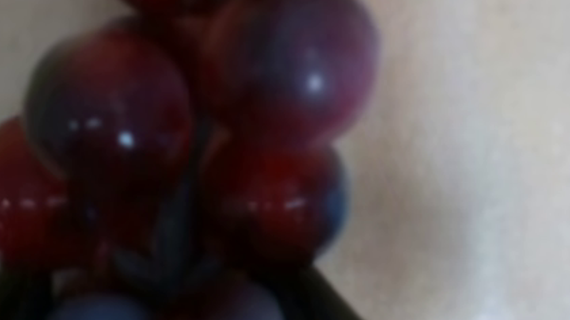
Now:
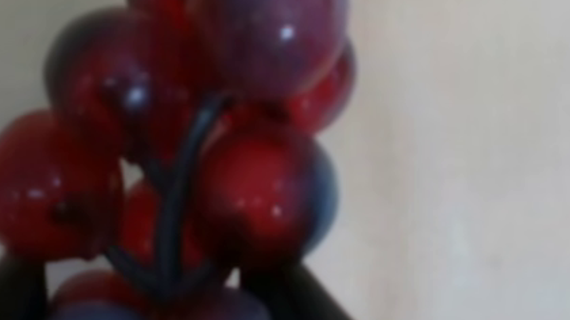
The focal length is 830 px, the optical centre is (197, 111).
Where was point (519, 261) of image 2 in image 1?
[533, 310]
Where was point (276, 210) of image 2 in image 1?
moved
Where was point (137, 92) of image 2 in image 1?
moved
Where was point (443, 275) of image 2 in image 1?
out of view
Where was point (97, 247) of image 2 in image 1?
on the gripper
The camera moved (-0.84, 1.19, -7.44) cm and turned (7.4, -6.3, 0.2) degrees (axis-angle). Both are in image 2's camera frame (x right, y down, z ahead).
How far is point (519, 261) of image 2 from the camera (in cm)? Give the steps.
Match in image 1: (533, 310)
Lens distortion: small
Without the rotation = (533, 310) rotated by (-7.4, 6.3, -0.2) degrees = (663, 441)
Disparity in y = 441 − 261 = 180 px
Pixels from centre = 441 − 111 = 330 px
Depth = (focal length × move down − pixels from centre × move ahead) / disparity = (830 × 1.19 − 330 × (-7.44)) / 180 = (987.7 − (-2455.2)) / 180 = 3442.9 / 180 = 19.1 cm
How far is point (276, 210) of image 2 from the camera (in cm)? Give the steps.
Match in image 1: it moved, so can't triangulate
Depth ≈ 10.3 cm
